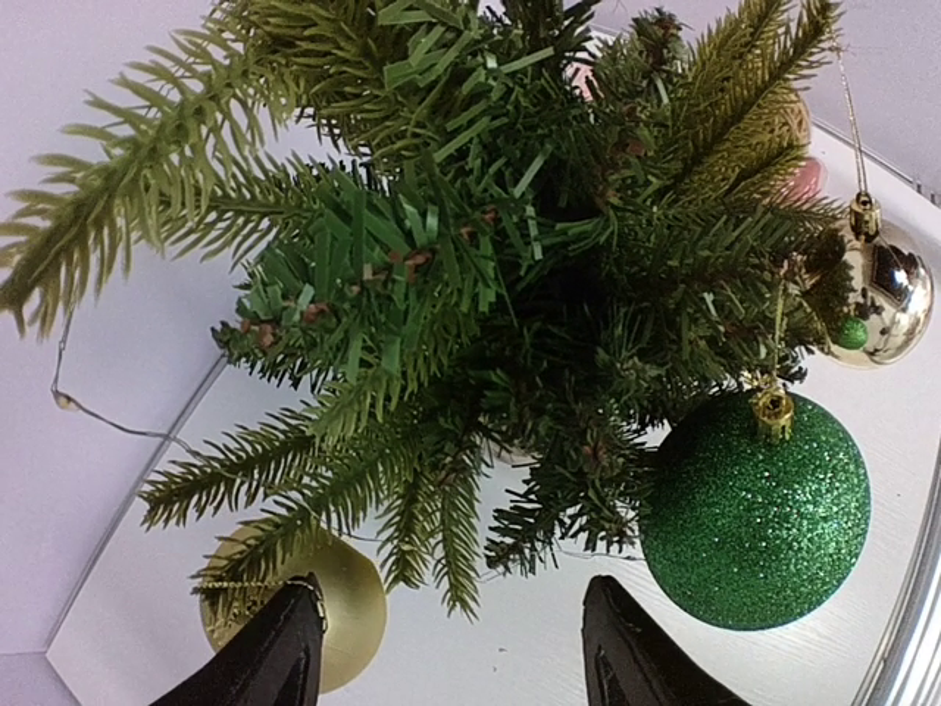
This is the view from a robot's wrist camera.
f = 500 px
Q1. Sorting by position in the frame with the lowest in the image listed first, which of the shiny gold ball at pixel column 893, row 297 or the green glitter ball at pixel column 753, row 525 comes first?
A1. the green glitter ball

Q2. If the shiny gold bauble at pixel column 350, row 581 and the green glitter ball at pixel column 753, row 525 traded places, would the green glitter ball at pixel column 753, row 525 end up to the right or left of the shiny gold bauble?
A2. left

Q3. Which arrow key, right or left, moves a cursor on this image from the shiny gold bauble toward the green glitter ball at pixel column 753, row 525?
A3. right

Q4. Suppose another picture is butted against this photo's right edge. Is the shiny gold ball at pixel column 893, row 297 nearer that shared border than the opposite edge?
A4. yes

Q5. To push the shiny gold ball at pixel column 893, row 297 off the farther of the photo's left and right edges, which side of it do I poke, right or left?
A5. right

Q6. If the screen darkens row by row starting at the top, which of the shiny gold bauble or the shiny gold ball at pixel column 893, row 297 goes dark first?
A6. the shiny gold ball

